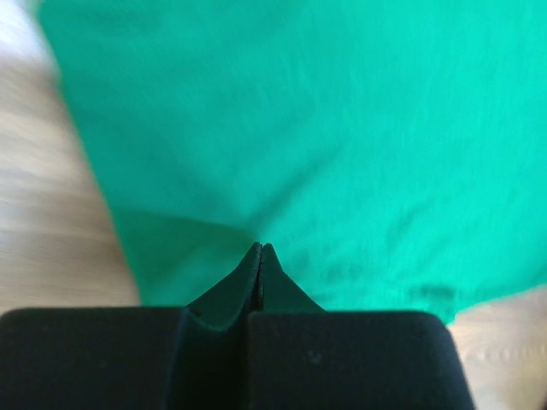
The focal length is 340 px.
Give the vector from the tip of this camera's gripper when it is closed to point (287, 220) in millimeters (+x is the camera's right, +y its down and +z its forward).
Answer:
(12, -13, 23)

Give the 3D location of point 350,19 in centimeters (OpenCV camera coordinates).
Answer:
(3.4, -8.7, 15.2)

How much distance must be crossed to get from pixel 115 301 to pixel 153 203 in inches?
1.90

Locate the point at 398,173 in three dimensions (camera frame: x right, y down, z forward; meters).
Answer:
(0.072, -0.021, 0.196)

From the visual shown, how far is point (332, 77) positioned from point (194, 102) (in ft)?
0.219

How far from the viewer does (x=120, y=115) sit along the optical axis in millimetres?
124

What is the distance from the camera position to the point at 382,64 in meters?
0.167

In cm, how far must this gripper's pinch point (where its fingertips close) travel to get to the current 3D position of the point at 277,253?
2.9

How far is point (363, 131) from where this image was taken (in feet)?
0.574

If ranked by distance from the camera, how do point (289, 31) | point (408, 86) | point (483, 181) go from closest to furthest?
1. point (289, 31)
2. point (408, 86)
3. point (483, 181)

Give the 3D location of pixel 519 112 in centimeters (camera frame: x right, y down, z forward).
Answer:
(16.6, -6.6, 22.6)

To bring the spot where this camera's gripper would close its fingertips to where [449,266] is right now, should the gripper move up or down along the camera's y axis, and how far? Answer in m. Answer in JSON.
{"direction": "down", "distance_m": 0.024}

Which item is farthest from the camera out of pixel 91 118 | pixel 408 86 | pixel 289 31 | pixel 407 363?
pixel 408 86

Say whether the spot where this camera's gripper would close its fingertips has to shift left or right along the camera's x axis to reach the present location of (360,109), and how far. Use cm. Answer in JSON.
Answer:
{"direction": "right", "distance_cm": 4.9}

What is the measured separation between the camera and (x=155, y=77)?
125 millimetres

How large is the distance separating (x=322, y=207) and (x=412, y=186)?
6.5cm

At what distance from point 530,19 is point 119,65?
0.235 metres

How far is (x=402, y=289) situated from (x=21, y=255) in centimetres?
21.9

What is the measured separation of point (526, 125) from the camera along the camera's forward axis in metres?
0.234

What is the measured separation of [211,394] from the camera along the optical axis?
0.172ft

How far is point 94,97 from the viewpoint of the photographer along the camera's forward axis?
0.388ft

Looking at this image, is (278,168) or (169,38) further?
(278,168)

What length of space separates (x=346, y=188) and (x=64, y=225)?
13.3 cm

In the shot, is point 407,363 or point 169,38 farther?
point 169,38

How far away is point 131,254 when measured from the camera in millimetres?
143

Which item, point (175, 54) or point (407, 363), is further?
point (175, 54)

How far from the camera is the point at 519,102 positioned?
0.730ft
